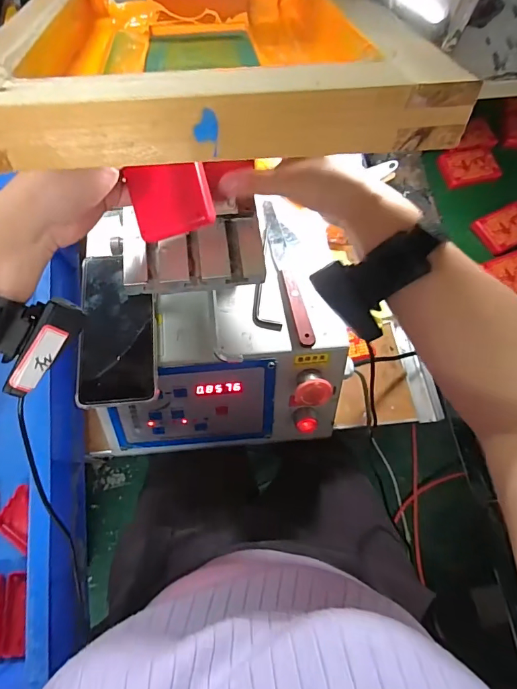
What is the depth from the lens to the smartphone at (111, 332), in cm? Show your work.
Edge pixels: (117, 256), (116, 405)
Actual size parallel to the image plane ~ 15.5 cm
Apparent size = sqrt((117 - 116)**2 + (405 - 256)**2) = 149 px
Focal length ~ 420 px
Distance = focal length * actual size / apparent size = 420 * 15.5 / 149 = 43.7 cm
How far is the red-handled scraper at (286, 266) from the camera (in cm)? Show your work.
Edge pixels: (270, 202), (307, 348)
Actual size parallel to the image plane ~ 16.4 cm
Apparent size = sqrt((307 - 270)**2 + (348 - 202)**2) = 151 px
Distance = focal length * actual size / apparent size = 420 * 16.4 / 151 = 45.6 cm
